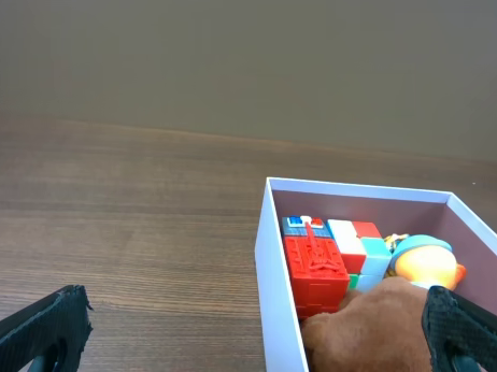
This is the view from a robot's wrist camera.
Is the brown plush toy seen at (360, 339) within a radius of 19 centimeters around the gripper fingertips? Yes.
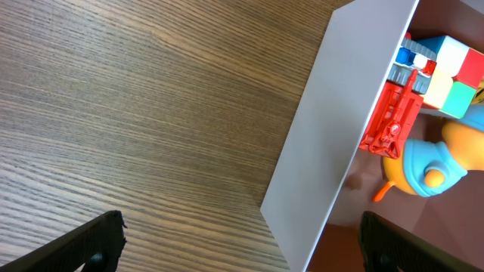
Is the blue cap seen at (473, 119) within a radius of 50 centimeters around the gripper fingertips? Yes.
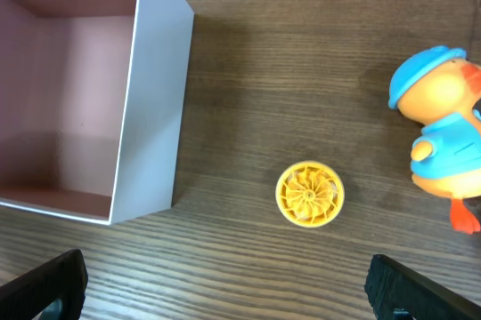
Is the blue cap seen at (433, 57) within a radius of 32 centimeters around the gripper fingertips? Yes.
